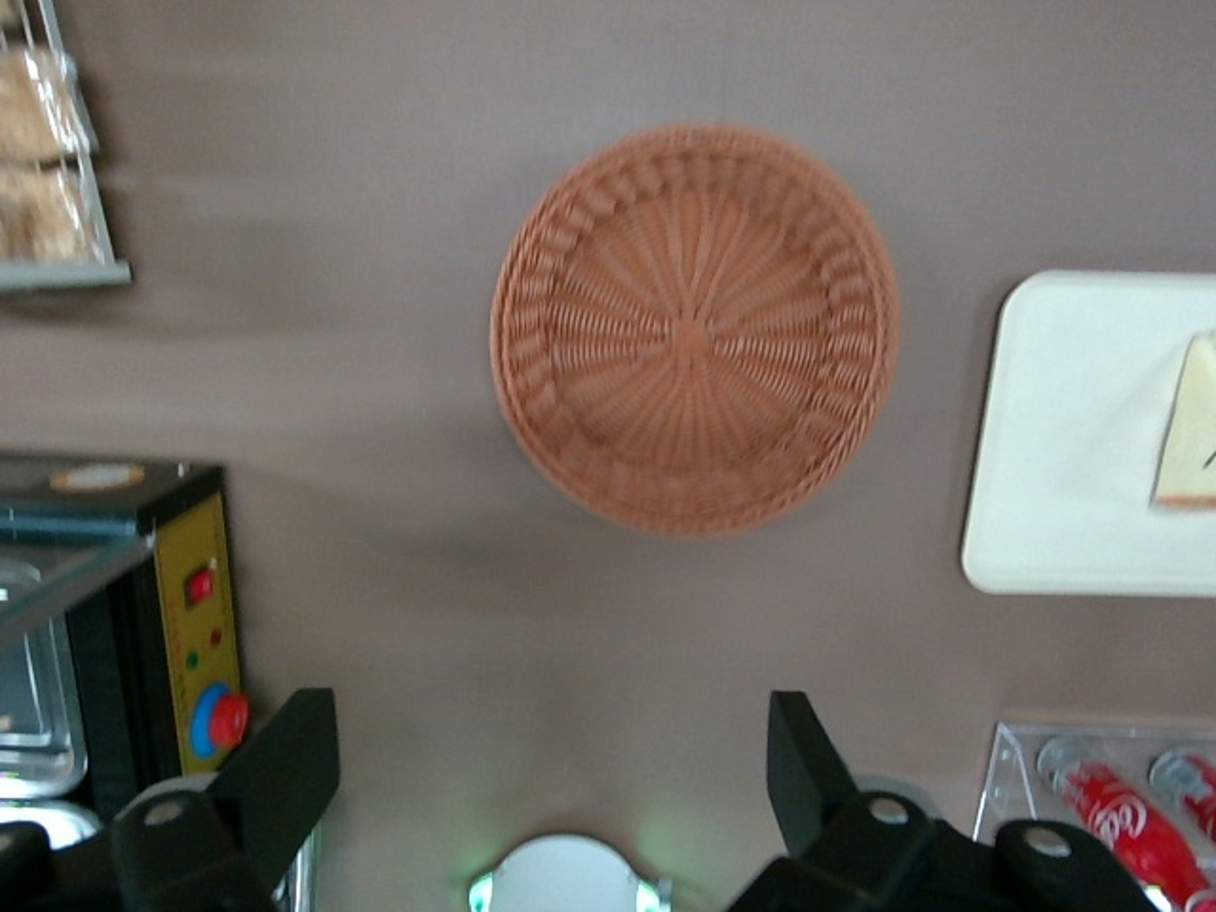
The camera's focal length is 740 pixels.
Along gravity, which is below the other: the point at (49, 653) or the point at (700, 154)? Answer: point at (700, 154)
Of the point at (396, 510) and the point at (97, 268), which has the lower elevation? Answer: point at (396, 510)
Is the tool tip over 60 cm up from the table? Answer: no
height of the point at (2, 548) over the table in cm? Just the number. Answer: 12.9
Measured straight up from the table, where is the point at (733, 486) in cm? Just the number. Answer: 2.9
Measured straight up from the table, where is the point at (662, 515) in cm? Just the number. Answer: 4.6
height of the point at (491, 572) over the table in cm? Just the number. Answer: 0.0
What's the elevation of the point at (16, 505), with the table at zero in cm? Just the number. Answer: 12.1
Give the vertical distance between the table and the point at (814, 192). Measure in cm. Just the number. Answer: 5.1
